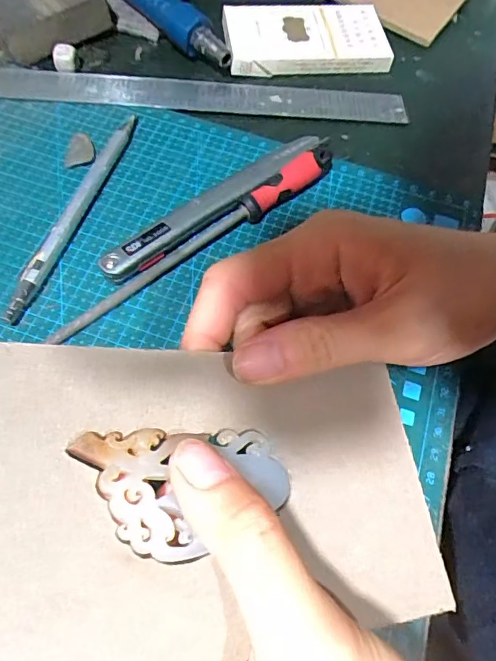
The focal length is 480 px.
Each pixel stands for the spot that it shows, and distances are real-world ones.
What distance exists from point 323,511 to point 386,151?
0.22 meters

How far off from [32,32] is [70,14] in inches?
1.04

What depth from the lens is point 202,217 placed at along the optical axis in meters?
0.24

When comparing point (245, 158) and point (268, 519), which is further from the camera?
point (245, 158)

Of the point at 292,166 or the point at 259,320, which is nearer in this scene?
the point at 259,320

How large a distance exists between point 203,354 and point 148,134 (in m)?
0.18

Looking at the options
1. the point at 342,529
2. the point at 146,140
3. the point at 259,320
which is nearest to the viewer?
the point at 342,529

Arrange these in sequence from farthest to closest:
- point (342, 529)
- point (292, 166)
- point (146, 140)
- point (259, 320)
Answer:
point (146, 140) > point (292, 166) > point (259, 320) > point (342, 529)

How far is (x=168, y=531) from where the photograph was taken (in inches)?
5.13

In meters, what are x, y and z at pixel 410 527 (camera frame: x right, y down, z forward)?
(0.055, 0.067, 0.164)

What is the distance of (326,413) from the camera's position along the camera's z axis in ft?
0.56

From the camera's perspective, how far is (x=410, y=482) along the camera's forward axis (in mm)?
173

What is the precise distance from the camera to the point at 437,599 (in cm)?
15.6

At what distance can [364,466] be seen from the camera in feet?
0.55

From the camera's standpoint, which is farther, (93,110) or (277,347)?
(93,110)

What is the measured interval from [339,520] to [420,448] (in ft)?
0.21

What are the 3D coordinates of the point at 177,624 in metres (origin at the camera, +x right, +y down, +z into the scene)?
(-0.018, 0.076, 0.124)

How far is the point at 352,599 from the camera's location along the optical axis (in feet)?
0.47

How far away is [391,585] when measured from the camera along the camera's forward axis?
0.497 feet

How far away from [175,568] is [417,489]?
0.09m

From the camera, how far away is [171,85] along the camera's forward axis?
30.2cm

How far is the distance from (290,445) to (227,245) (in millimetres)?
121

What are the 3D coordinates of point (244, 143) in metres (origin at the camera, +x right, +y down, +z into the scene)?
(-0.002, -0.109, 0.281)
